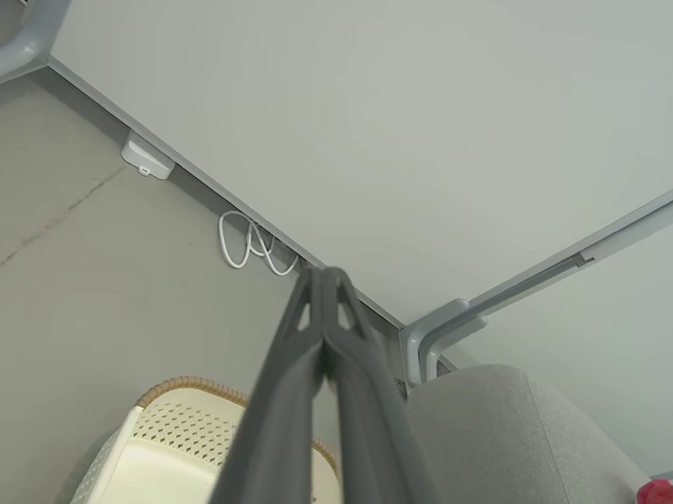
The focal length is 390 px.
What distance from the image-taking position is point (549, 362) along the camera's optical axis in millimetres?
1014

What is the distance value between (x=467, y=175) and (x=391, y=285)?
1.008ft

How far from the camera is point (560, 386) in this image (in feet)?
3.517

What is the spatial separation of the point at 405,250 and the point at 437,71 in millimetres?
357

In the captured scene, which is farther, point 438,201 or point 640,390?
point 640,390

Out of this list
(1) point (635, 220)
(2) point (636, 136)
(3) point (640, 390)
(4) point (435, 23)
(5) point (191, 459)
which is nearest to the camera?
(5) point (191, 459)

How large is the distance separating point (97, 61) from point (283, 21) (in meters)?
0.325

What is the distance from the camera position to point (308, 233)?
819mm

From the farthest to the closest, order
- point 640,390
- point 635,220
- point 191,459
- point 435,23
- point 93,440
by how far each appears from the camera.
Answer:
point 640,390
point 635,220
point 435,23
point 191,459
point 93,440

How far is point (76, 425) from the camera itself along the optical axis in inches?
17.58

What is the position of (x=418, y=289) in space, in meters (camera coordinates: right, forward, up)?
(0.190, 0.896, -0.086)

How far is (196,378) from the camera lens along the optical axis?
0.410 m

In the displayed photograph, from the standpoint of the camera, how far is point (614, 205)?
0.721 metres

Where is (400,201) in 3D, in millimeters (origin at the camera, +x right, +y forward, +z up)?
(124, 752, 99)

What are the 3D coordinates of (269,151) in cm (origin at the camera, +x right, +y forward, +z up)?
(-12.2, 71.1, 18.4)

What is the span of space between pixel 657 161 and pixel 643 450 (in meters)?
1.091

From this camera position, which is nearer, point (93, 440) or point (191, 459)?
point (93, 440)

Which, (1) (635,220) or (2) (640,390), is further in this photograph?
(2) (640,390)

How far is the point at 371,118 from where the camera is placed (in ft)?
2.154

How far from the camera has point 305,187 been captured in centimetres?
75.0

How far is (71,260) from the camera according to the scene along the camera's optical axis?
1.804 ft

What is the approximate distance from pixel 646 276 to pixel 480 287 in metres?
0.342

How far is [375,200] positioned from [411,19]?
0.311m
